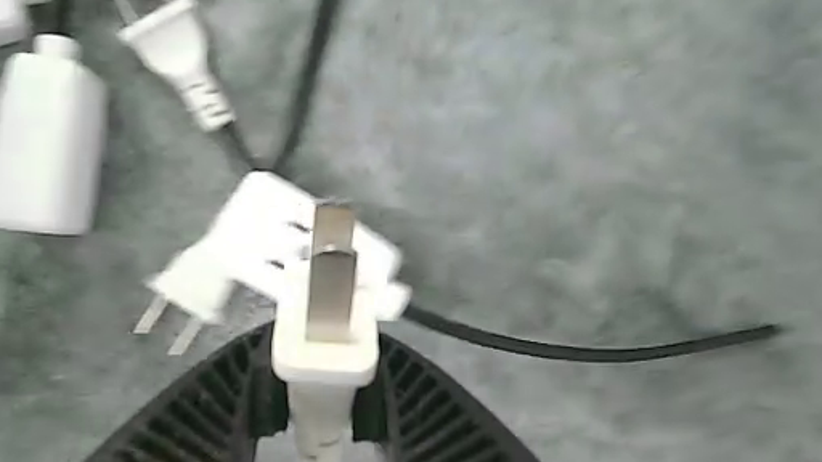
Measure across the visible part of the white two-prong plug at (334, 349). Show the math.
Actual size ~ 1.7 cm
Edges: (272, 349), (378, 349)
Size in pixels = 378 - 272 = 106 px
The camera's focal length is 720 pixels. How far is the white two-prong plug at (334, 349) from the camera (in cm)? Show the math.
Distance from the camera = focal length * actual size / size in pixels = 720 * 1.7 / 106 = 11.5 cm
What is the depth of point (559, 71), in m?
0.23
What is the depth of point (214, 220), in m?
0.23
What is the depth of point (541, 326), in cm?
23.1
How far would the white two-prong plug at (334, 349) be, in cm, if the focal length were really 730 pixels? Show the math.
Distance from the camera = focal length * actual size / size in pixels = 730 * 1.7 / 106 = 11.7 cm
